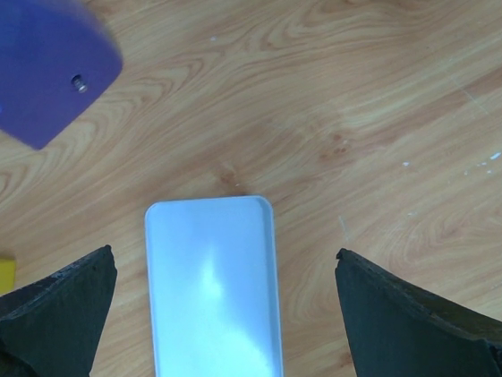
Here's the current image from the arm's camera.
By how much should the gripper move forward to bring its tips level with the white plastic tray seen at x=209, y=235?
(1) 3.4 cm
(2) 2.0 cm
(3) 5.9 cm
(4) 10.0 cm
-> (4) 10.0 cm
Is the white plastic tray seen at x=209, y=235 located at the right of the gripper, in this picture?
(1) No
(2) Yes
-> (1) No
